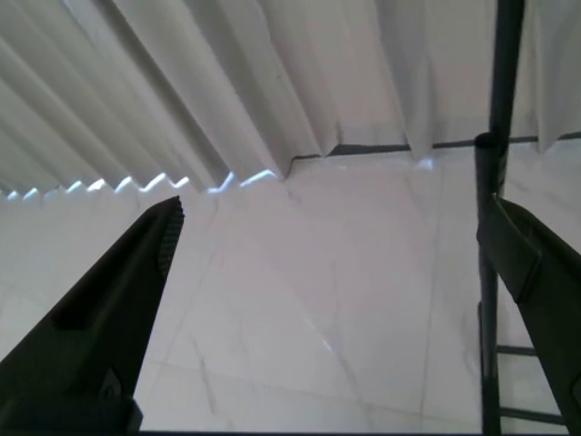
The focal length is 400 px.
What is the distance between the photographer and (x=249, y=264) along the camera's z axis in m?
1.38

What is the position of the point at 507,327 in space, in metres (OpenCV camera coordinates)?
(0.549, 0.277, 0.971)

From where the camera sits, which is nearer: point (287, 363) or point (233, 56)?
point (287, 363)

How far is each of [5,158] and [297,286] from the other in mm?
1730

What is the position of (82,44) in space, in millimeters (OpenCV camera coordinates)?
(-713, -598, 1363)

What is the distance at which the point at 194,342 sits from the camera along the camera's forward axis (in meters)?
1.26

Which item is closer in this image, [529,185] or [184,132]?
[529,185]

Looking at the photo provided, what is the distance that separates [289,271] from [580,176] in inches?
36.71

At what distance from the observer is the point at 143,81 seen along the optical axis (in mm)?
1339

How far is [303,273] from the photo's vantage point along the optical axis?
4.208 feet

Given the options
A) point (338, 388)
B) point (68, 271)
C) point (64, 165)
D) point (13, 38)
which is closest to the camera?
point (338, 388)

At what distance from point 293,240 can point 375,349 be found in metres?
0.48

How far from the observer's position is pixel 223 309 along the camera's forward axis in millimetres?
1303

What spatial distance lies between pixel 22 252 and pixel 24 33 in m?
1.02

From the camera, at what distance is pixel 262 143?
1.48 m

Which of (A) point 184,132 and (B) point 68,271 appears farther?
(B) point 68,271

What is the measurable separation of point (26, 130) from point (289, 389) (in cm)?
165.1

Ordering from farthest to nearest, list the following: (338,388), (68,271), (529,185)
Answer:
(68,271)
(529,185)
(338,388)

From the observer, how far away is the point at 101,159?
6.146 ft

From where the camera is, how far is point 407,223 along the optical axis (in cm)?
126.7

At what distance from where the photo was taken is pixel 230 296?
52.32 inches

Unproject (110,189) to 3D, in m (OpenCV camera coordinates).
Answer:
(-0.890, -0.140, 1.972)

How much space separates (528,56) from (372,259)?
0.72 m
